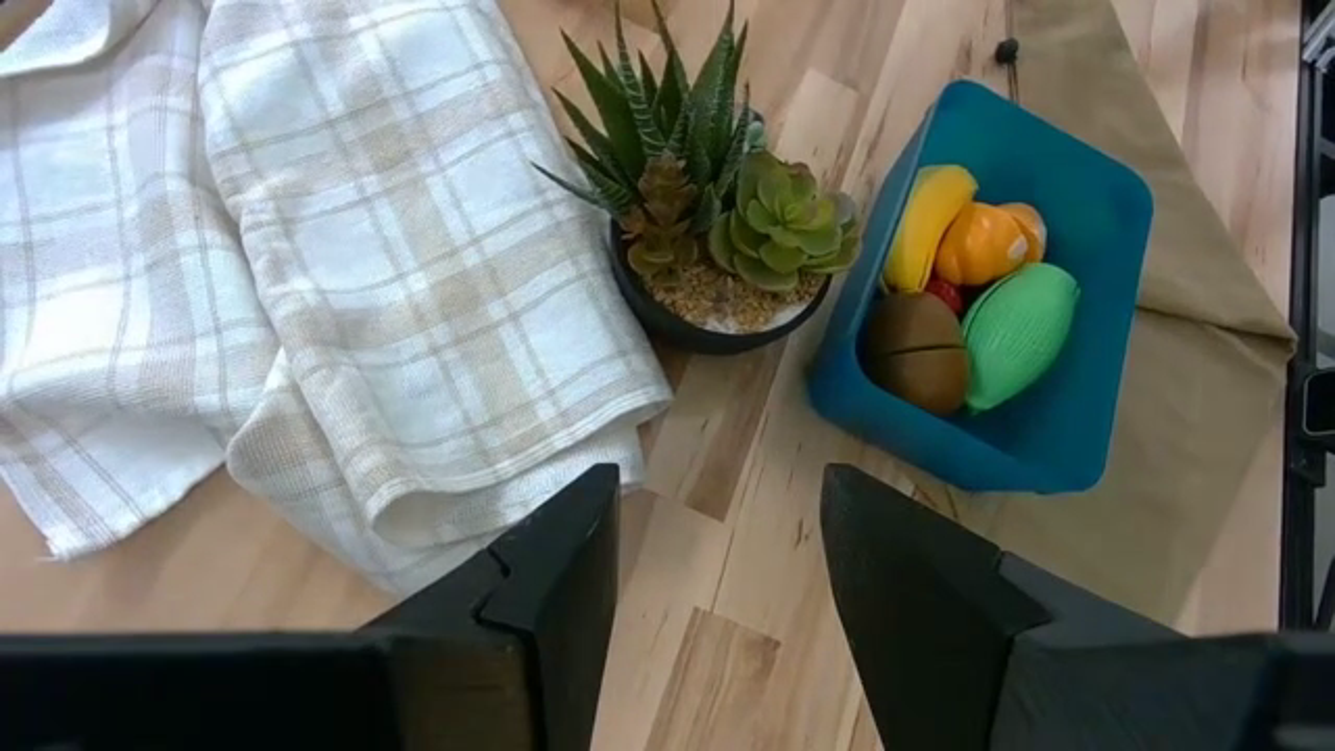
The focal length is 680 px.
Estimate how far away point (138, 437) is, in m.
0.265
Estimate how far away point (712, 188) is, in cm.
26.0
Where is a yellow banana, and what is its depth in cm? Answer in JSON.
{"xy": [929, 222], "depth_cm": 35.8}
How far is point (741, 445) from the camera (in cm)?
33.0
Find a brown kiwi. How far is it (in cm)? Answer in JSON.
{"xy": [916, 351], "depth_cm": 31.5}
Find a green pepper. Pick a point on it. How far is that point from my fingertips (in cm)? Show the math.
Where the fingertips would meet: at (734, 499), depth ≈ 11.0 cm
Green pepper: at (1021, 334), depth ≈ 33.9 cm
Ahead = object depth − fingertip depth = 33.9 − 11.0 = 22.9 cm
Right of the fingertips ≈ 16.6 cm
Down from the fingertips ≈ -4.3 cm
Total distance = √(ahead² + right² + down²) = √(22.9² + 16.6² + (-4.3)²) = 28.6 cm
